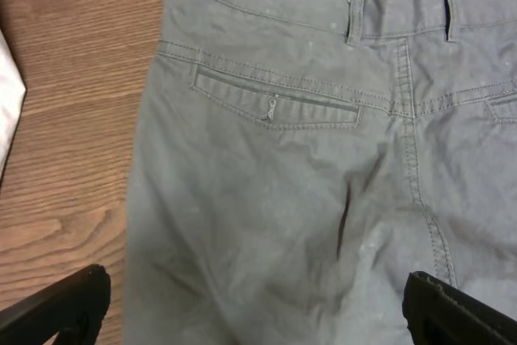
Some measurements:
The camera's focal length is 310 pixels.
For alignment with the slit back pocket near (281, 108), the direction of travel is right.
To bring the tool in line with the mid-grey woven shorts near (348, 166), nudge it right.
Only counting the approach direction, the slit back pocket near (281, 108) is forward of the fingertip plane by 7 in.
The camera depth at the mid-grey woven shorts is 10 in.
